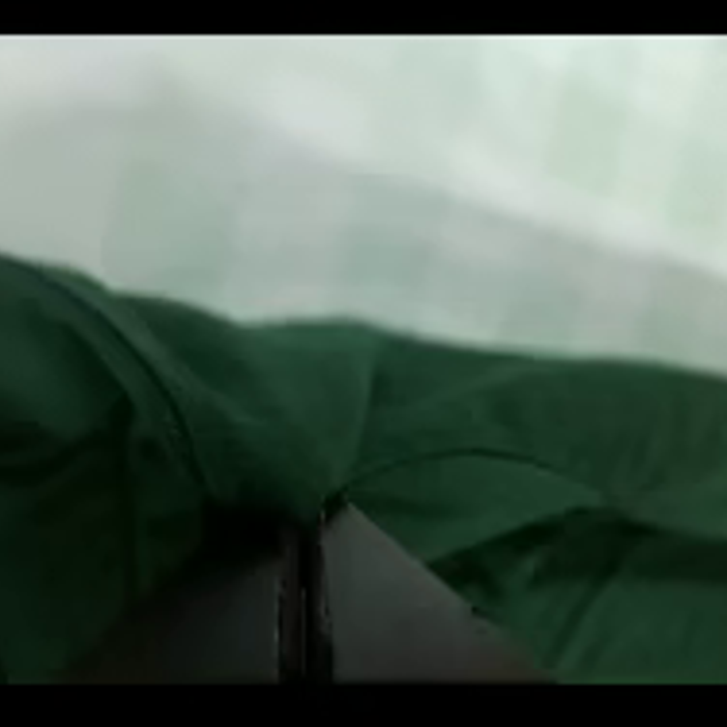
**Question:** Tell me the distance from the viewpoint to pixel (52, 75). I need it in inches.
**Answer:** Its depth is about 9.5 inches.

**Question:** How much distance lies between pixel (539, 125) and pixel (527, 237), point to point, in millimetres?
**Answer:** About 41 millimetres.

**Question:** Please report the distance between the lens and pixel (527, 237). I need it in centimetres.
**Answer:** About 35.2 centimetres.

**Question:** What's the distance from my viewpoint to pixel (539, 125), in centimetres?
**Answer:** It's about 34.9 centimetres away.

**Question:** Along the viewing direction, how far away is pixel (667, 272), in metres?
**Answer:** The depth is 0.401 metres.

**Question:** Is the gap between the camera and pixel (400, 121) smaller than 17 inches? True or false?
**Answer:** True.

